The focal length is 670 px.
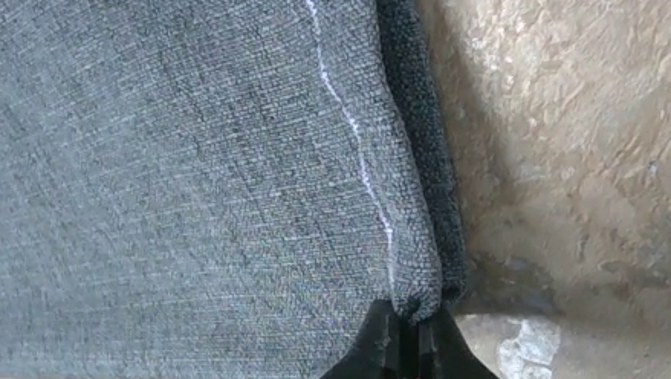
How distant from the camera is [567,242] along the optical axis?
128 millimetres

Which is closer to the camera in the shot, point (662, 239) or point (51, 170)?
point (662, 239)

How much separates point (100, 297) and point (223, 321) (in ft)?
0.19

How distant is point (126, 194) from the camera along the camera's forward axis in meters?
0.19

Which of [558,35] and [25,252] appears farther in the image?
[25,252]

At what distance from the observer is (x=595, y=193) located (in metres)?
0.12

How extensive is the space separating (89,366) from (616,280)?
191 millimetres

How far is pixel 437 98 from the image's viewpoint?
0.13 metres

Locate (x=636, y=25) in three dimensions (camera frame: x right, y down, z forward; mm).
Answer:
(50, -27, 106)

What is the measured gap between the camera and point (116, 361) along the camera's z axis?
232mm

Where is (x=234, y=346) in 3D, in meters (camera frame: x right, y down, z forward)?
(-0.028, 0.045, 0.192)

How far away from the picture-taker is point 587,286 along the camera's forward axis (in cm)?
12.9

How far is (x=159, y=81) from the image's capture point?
16.9cm

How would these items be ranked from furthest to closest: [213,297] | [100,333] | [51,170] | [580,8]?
[100,333], [51,170], [213,297], [580,8]

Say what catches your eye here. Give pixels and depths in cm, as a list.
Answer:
- napkin (64, 110): 19.5 cm

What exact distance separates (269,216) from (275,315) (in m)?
0.03

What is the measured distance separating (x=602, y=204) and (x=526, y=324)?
0.113ft

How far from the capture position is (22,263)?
0.24 meters
